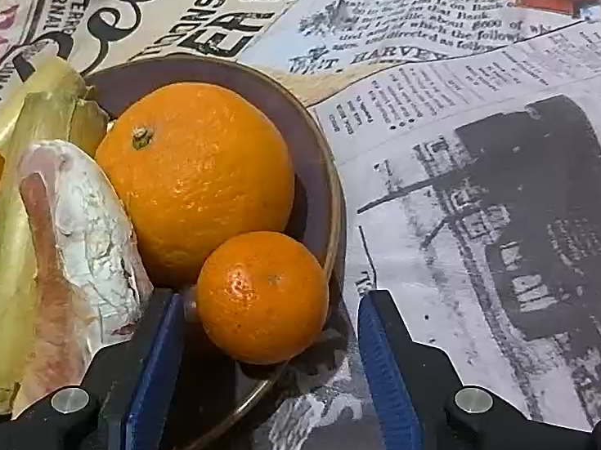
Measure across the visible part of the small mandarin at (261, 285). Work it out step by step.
True span ≈ 3.4 cm
Edges: (261, 230), (261, 365)
Span in the image = 365 - 230 = 135 px
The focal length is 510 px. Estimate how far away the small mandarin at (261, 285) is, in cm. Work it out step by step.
Depth = focal length × true span / span in the image = 510 × 3.4 / 135 = 12.8 cm
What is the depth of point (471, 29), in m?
0.24
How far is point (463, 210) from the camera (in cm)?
15.9
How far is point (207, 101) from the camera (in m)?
0.15
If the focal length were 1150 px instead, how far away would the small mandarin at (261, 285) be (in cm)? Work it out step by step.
Depth = focal length × true span / span in the image = 1150 × 3.4 / 135 = 29.0 cm
